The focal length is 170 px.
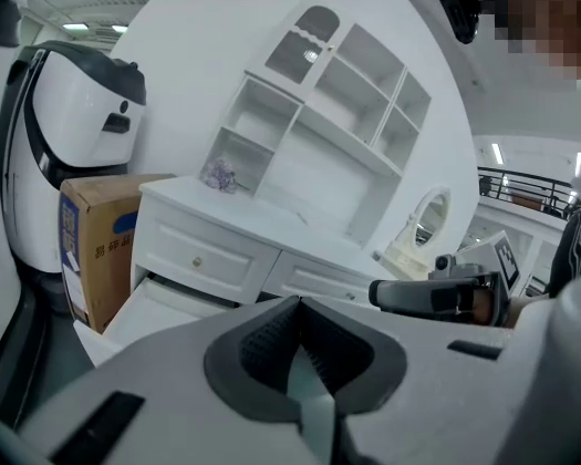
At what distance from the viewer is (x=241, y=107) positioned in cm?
71.8

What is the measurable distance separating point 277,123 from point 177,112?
58.3 centimetres

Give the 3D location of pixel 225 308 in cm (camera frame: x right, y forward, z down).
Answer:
(-23.5, 56.4, 27.7)

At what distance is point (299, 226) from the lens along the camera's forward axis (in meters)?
0.730

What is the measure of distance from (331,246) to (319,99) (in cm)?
86.3

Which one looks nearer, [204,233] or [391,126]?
[204,233]

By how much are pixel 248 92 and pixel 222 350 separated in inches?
37.86

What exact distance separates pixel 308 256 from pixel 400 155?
0.951 meters

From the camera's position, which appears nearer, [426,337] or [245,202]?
[426,337]

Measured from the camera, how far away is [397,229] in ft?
4.341

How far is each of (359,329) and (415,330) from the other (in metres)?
0.024

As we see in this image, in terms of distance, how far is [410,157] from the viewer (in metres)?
0.817

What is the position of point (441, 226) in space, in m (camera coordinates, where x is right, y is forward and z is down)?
(1.627, 1.438, -0.034)

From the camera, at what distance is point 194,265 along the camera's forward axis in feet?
1.278

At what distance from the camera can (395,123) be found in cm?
81.8

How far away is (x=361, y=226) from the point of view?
1064 mm

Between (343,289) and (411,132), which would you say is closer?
(343,289)

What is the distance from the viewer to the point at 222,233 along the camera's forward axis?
0.399 metres

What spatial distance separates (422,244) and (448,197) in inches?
22.24

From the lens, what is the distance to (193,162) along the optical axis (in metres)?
0.827

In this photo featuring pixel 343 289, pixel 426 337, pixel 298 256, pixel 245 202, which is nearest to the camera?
pixel 426 337

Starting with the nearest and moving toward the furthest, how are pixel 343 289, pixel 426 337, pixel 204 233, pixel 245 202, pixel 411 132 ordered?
pixel 426 337, pixel 204 233, pixel 343 289, pixel 245 202, pixel 411 132

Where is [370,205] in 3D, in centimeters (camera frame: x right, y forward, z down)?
(53.6, 104.6, -17.7)
